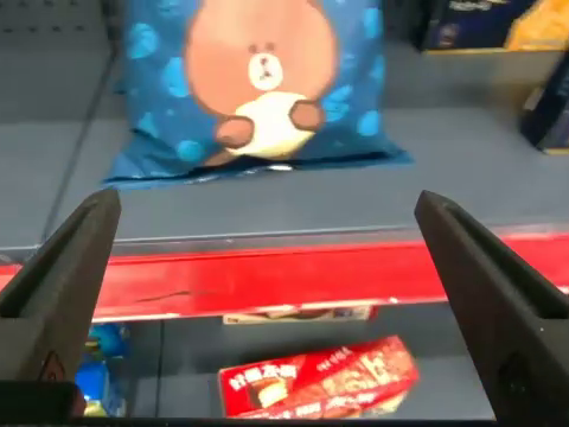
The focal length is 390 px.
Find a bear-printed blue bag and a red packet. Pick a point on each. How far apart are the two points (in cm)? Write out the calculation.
Bear-printed blue bag: at (257, 82), depth ~ 23.1 cm
Red packet: at (323, 374), depth ~ 50.8 cm
Gap in the image plane ~ 30.4 cm
Depth gap = 50.8 - 23.1 = 27.7 cm
Total distance = sqrt(gap in the image plane**2 + depth gap**2) = sqrt(30.4**2 + 27.7**2) = 41.1 cm
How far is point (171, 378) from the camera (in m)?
0.613
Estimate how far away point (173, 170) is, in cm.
25.9
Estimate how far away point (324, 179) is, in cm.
27.6
